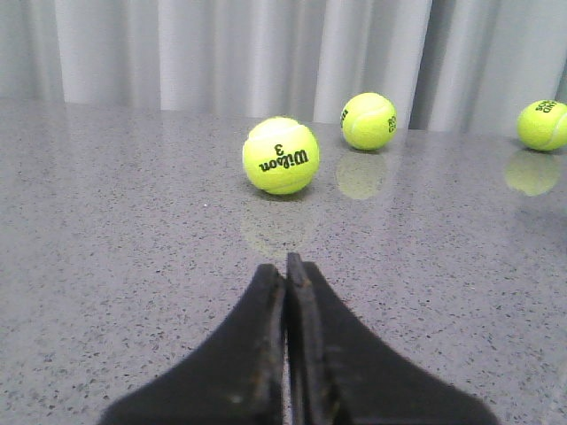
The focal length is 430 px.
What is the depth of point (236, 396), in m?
0.061
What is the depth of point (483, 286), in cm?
28.2
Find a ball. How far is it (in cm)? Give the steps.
Position in the image: (280, 150)
Edge pixels: (281, 117), (281, 194)
Span in the image = 194 - 117 = 77 px
Real span ≈ 6.8 cm
Distance = focal length * real span / span in the image = 430 * 6.8 / 77 = 38.0 cm
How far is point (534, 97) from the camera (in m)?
0.650
